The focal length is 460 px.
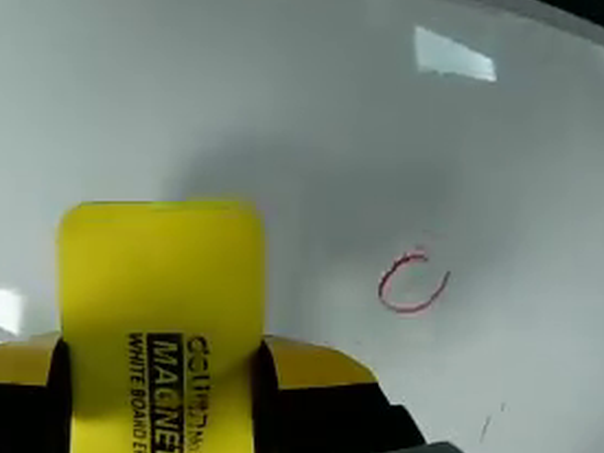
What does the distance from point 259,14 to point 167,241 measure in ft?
0.453

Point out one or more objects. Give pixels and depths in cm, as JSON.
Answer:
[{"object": "eraser", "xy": [158, 359], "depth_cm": 9.5}, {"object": "red circle", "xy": [410, 283], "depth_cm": 21.3}]

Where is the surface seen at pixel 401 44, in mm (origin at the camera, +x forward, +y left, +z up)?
(213, -53, 85)

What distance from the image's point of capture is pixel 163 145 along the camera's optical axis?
18.0 centimetres

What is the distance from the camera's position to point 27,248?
0.164 metres

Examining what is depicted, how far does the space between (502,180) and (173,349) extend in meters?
0.195

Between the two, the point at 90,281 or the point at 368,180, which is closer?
the point at 90,281

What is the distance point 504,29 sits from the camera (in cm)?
23.5

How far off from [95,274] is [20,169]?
0.345 ft

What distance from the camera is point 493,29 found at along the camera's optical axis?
0.232 meters

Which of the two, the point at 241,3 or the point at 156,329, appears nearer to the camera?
the point at 156,329

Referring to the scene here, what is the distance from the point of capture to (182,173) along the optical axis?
0.182 m

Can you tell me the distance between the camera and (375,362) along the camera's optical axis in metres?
0.208

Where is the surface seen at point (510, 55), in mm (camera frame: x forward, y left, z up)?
(235, -127, 88)

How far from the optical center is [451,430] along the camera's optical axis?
223 millimetres

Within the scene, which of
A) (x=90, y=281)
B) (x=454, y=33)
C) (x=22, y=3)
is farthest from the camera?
(x=454, y=33)

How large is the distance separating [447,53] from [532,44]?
0.237 ft

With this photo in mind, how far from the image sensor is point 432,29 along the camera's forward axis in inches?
8.63
